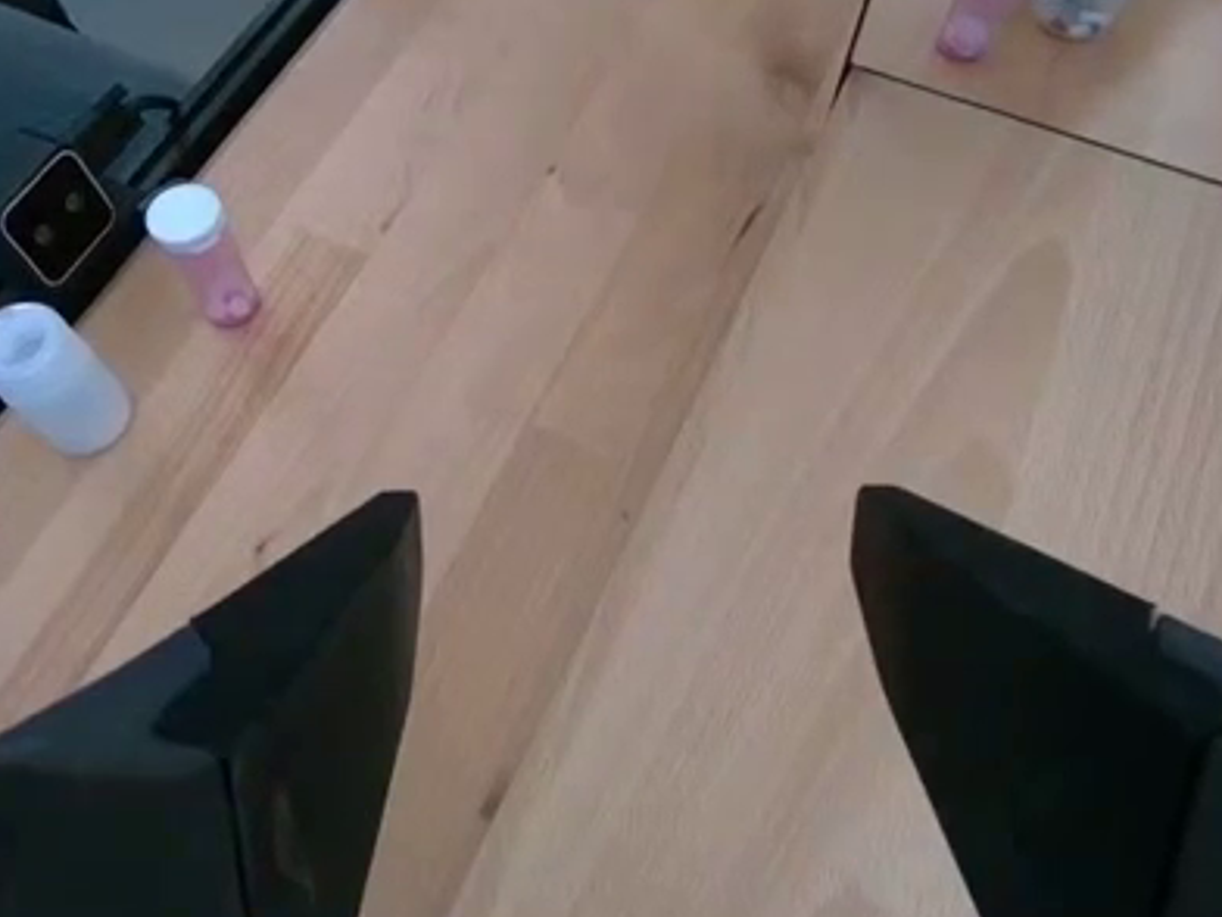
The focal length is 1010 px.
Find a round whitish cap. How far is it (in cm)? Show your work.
Position in the image: (185, 210)
Opposite edges: (148, 219), (226, 219)
Size in pixels = 226 − 148 = 78 px
Real size ≈ 2.8 cm
Distance from the camera = focal length × real size ÷ size in pixels = 1010 × 2.8 ÷ 78 = 36.3 cm
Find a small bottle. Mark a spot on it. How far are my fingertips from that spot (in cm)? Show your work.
Where the fingertips would meet: pixel (662, 536), depth ≈ 10.9 cm
Small bottle: pixel (35, 357), depth ≈ 33.3 cm
Ahead = object depth − fingertip depth = 33.3 − 10.9 = 22.4 cm
Right of the fingertips ≈ -18.7 cm
Down from the fingertips ≈ -2.1 cm
Straight-line distance = √(ahead² + right² + down²) = √(22.4² + (-18.7)² + (-2.1)²) = 29.3 cm
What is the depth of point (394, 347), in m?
0.40
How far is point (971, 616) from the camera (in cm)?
8.5
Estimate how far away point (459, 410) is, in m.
0.39
